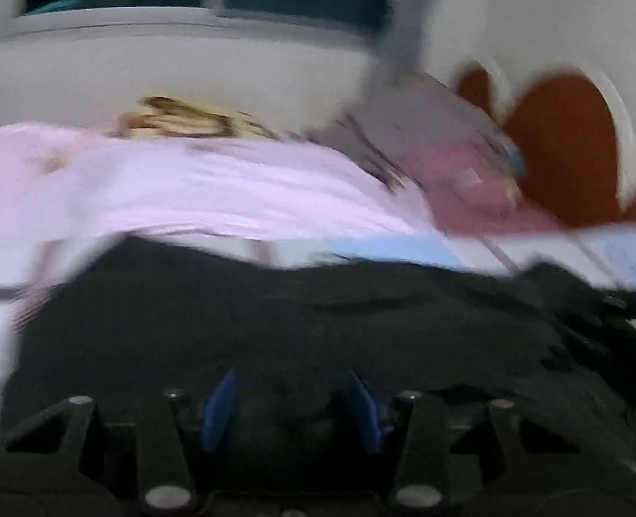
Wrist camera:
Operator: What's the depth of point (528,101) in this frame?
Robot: 135cm.
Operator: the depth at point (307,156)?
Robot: 77cm.
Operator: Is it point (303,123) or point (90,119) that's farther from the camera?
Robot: Point (303,123).
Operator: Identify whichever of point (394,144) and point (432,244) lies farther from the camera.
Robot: Point (394,144).
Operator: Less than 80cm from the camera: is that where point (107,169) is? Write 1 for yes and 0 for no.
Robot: 1
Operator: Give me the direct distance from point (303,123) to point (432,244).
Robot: 129cm.
